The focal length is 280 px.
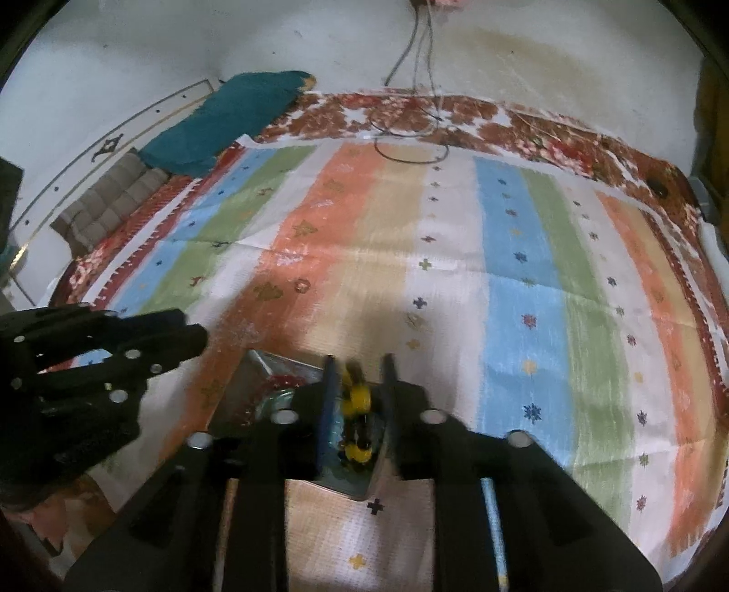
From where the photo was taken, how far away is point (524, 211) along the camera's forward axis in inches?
16.93

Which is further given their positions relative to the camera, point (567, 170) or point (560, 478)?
point (567, 170)

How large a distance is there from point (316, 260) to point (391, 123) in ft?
1.800

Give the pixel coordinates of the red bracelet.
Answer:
(274, 387)

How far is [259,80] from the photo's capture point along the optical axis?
0.742 m

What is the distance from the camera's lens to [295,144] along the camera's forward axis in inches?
25.90

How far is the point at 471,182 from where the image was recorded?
0.489 metres

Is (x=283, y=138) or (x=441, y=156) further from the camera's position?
(x=283, y=138)

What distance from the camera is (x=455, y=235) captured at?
0.394m

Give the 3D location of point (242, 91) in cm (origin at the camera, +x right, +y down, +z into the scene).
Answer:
(-41.4, -70.9, 69.9)

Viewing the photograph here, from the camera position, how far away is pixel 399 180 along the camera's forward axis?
0.498m

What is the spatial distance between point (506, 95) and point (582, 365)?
891mm

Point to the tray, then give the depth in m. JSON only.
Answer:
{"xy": [248, 383], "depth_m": 0.237}

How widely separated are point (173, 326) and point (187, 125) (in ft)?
2.821

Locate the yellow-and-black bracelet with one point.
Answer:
[356, 410]

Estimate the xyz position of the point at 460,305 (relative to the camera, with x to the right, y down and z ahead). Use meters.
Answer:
(0.115, 0.008, 0.317)

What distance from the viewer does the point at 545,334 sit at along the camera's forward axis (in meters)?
0.284

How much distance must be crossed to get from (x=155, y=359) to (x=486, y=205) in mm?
498

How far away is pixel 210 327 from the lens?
0.315 m

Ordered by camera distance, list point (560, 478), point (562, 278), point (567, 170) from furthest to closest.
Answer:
point (567, 170), point (562, 278), point (560, 478)
